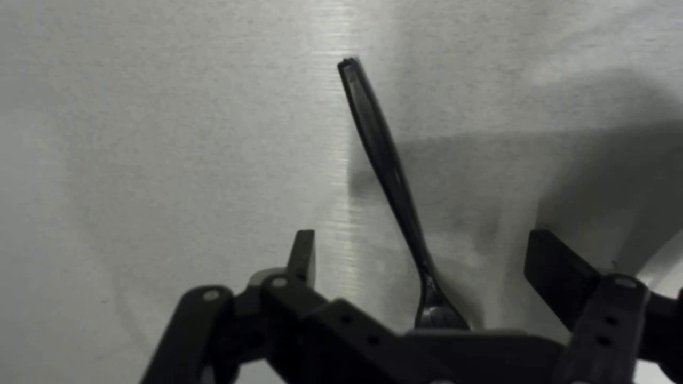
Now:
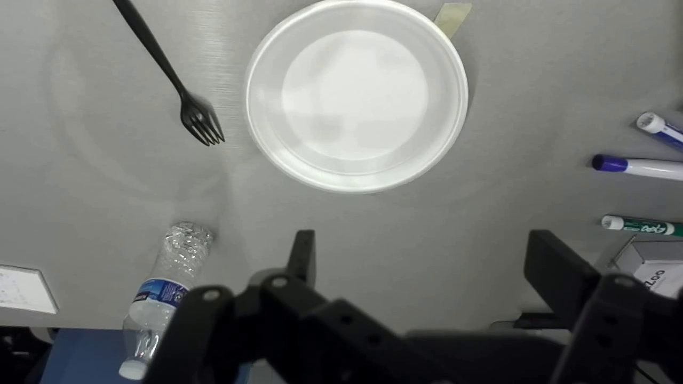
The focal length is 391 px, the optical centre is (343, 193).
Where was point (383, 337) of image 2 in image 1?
on the gripper
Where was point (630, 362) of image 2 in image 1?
on the gripper
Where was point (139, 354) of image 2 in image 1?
out of view
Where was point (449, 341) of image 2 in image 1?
on the gripper
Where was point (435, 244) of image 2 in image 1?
out of view
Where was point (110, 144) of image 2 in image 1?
hidden
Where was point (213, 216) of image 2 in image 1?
out of view
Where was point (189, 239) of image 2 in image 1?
out of view
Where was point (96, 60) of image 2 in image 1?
[275, 207]
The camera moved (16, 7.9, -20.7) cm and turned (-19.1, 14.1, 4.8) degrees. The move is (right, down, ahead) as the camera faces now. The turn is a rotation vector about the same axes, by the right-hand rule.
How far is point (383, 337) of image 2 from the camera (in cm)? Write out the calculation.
In image 1: it moves with the camera, so can't triangulate
Depth ≈ 8.7 cm
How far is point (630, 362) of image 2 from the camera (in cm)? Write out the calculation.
In image 1: it moves with the camera, so can't triangulate
Depth ≈ 7.9 cm
